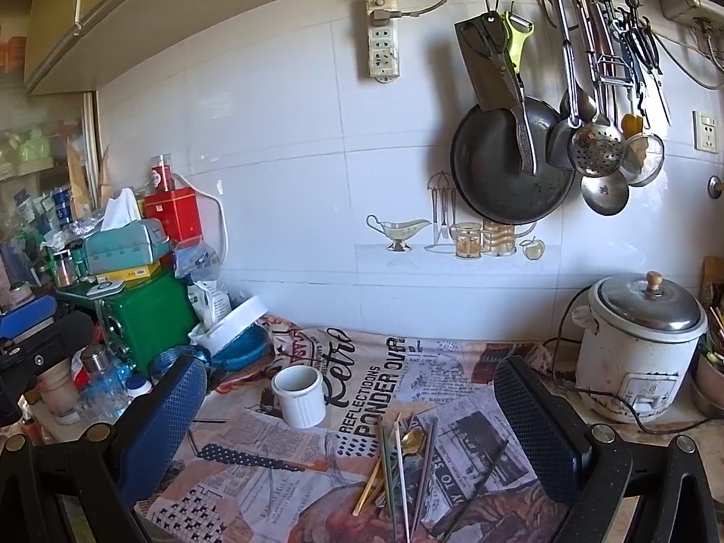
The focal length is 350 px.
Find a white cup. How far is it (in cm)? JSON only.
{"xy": [301, 395], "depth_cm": 54.8}
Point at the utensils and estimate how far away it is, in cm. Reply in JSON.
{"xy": [403, 491], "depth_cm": 41.7}
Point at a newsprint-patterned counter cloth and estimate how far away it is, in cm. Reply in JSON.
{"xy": [269, 486], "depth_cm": 45.1}
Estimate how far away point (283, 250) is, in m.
0.805
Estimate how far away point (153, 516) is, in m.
0.367
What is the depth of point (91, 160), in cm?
89.9
